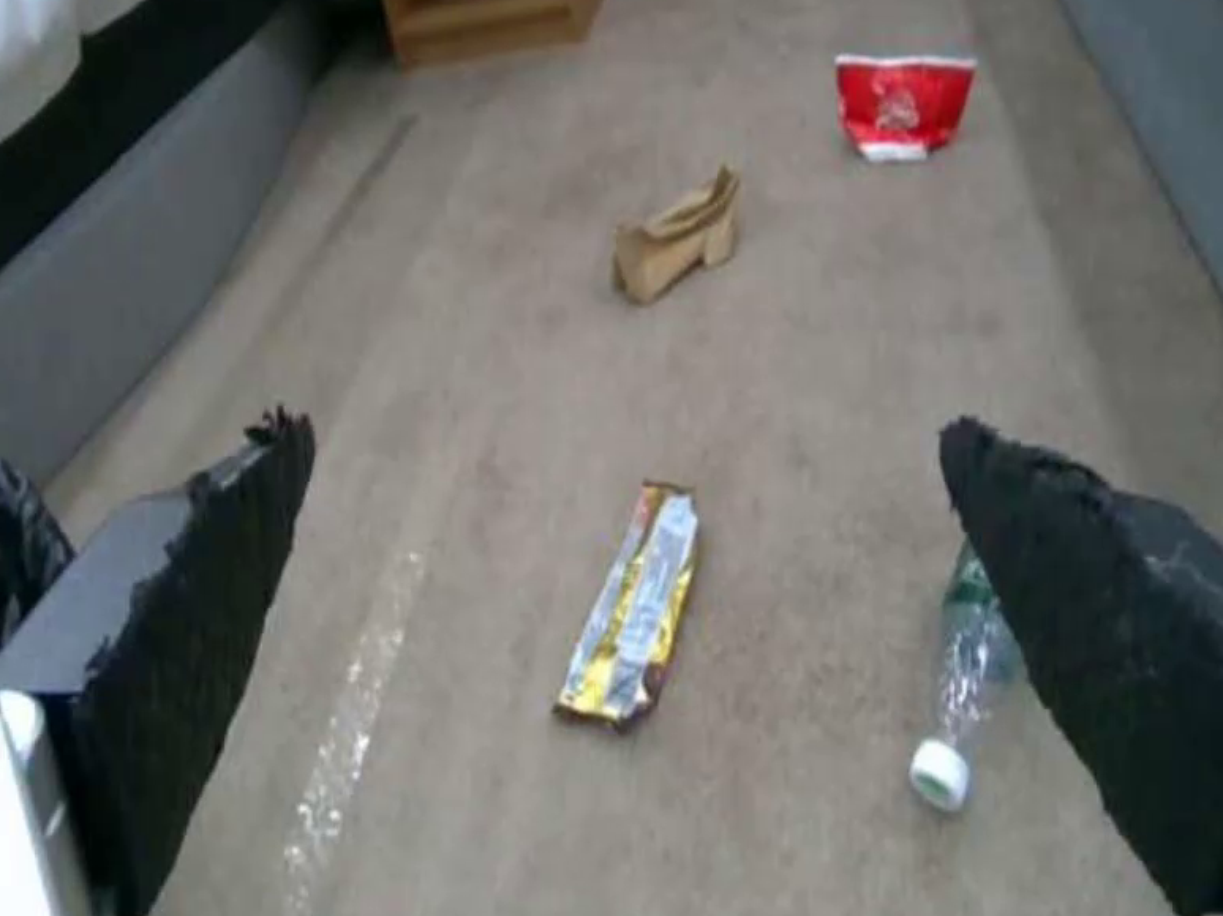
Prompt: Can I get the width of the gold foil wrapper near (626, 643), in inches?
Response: roughly 2.7in

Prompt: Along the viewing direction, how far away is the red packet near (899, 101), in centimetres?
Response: About 96.5cm from the camera.

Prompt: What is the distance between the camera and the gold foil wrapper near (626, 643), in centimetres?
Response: Maybe 59.7cm.

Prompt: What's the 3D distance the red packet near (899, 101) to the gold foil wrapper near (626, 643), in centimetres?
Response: It comes to 68.3cm.

